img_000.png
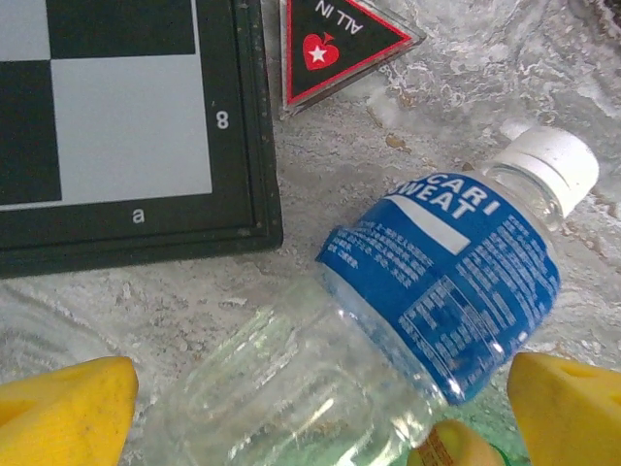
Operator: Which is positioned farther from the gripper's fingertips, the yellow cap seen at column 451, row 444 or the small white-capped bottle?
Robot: The yellow cap
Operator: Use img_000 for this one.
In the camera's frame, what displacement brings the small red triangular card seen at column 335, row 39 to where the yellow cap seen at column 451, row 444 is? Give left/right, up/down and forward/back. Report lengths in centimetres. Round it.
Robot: Right by 4 cm / down by 15 cm / back by 3 cm
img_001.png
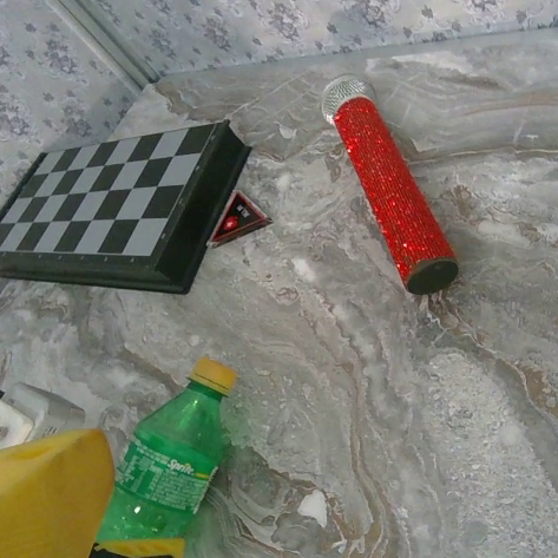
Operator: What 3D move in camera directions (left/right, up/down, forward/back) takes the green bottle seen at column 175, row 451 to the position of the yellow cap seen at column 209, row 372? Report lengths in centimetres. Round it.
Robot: Right by 1 cm / up by 4 cm / forward by 4 cm
